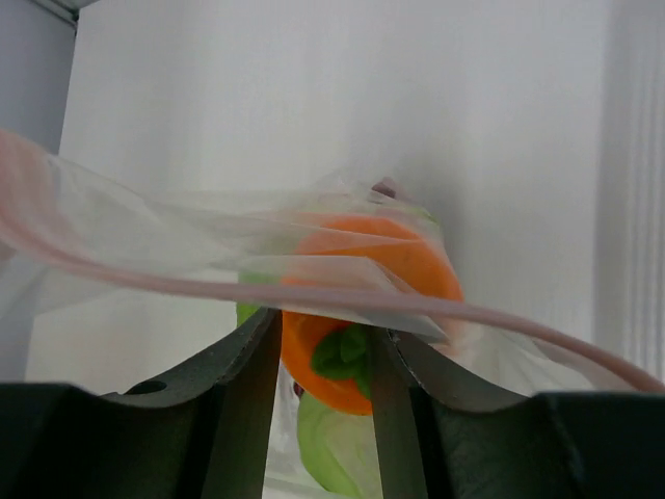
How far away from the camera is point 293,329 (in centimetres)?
15.5

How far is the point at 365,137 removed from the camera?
0.388 m

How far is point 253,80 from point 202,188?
0.456ft

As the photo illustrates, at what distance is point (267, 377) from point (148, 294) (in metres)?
0.444

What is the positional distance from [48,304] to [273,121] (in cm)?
45.8

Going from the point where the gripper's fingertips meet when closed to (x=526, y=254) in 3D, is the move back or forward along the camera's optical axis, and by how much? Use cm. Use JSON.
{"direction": "forward", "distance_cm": 16.0}

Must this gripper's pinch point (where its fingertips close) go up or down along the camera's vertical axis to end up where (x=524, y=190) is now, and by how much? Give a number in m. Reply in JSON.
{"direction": "up", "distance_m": 0.069}

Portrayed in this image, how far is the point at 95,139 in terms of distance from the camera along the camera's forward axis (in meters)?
0.607

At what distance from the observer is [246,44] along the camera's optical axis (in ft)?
1.580

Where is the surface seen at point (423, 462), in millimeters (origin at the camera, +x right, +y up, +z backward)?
(14, -32, -63)

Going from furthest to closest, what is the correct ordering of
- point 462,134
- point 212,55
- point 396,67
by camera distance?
1. point 212,55
2. point 396,67
3. point 462,134

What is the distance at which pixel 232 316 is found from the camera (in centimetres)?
43.5

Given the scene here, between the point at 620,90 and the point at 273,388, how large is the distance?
1.067 ft

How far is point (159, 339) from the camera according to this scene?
0.483 metres

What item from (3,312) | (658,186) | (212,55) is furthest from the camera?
(3,312)

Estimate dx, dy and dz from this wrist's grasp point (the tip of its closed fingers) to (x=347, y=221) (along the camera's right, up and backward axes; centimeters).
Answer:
(1.0, 3.3, -2.3)

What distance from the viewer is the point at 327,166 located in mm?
403

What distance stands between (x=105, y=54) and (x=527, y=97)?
621mm

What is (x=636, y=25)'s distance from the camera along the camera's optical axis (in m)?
0.295

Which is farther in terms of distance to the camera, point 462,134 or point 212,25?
point 212,25

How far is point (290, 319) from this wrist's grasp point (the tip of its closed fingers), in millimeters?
14

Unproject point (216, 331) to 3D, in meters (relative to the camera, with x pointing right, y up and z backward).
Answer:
(-0.126, -0.085, -0.443)

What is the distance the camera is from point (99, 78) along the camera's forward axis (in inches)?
24.62

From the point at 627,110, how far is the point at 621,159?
1.43 inches

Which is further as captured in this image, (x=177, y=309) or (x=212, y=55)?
(x=212, y=55)

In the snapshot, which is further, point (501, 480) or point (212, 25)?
point (212, 25)

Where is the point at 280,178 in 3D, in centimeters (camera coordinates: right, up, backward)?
(-5.5, 7.9, -43.0)
